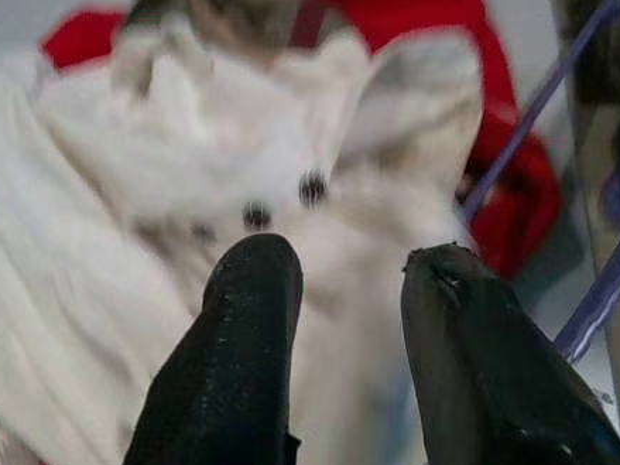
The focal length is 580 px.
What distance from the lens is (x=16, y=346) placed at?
234 mm

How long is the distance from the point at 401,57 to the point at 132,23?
0.157 metres

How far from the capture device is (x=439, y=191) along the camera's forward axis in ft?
0.770

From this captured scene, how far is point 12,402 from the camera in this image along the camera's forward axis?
0.742ft

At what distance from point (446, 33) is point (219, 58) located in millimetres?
122

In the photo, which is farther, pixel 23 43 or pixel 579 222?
pixel 23 43

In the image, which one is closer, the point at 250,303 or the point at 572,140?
the point at 250,303

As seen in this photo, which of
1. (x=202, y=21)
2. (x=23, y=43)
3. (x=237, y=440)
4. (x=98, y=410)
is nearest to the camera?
(x=237, y=440)

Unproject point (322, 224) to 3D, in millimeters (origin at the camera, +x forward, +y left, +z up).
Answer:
(222, -5, 3)

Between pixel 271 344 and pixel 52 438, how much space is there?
0.606 ft

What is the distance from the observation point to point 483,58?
0.295 m

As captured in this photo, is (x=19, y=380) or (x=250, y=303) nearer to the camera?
(x=250, y=303)

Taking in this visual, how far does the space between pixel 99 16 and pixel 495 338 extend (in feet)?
1.202

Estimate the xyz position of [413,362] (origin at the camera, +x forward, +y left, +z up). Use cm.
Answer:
(9.5, -1.7, -2.1)

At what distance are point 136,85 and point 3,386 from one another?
14.8 centimetres

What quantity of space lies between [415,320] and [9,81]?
30.0cm

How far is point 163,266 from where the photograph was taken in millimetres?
239

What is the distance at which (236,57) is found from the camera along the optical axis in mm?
288

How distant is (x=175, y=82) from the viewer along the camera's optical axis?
27.6cm

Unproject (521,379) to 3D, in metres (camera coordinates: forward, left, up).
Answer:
(0.064, -0.023, -0.016)

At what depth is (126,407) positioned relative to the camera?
21.8cm

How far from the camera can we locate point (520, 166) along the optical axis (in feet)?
0.819

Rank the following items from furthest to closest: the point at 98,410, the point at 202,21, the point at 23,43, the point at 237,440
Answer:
the point at 23,43, the point at 202,21, the point at 98,410, the point at 237,440
